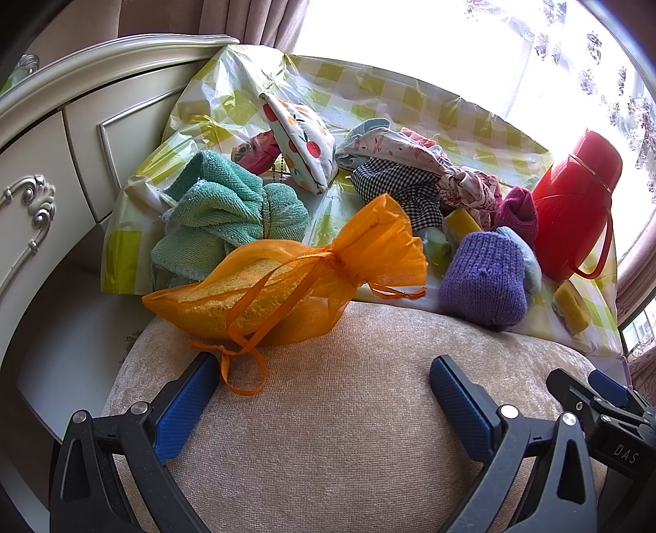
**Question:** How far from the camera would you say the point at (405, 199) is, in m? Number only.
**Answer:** 0.230

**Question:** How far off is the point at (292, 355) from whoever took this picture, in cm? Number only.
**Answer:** 11.6

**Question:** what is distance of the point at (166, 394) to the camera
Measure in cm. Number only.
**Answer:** 7.5

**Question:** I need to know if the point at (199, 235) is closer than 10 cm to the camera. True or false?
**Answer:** false

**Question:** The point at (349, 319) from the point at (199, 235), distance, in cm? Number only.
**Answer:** 10.9

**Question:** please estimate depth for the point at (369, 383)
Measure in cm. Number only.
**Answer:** 10.4

